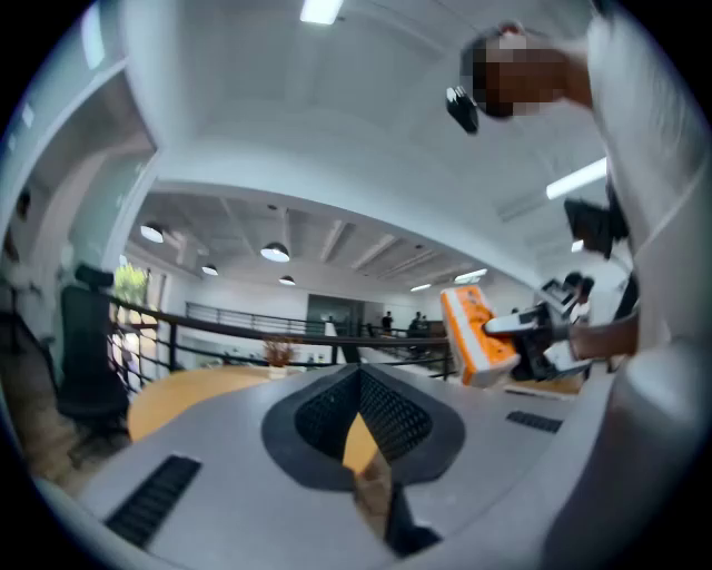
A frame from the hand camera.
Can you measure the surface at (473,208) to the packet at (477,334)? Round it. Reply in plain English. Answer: Straight-line distance, the surface at (473,208) to the packet at (477,334): 2.6 m.
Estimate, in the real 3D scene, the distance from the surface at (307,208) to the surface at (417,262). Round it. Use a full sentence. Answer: The 3D distance between the surface at (307,208) and the surface at (417,262) comes to 4.1 m.
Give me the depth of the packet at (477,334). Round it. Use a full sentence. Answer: The estimated depth of the packet at (477,334) from the camera is 0.2 m.
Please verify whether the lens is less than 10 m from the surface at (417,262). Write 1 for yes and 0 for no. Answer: 1
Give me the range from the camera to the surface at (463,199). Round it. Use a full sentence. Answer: In this image, the depth of the surface at (463,199) is roughly 1.9 m.
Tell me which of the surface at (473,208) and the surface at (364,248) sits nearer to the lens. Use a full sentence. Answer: Between the surface at (364,248) and the surface at (473,208), the nearer to the camera turns out to be the surface at (473,208).
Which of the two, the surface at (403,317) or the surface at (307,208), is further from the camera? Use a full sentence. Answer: Between the surface at (403,317) and the surface at (307,208), the one lying at greater depth is the surface at (403,317).
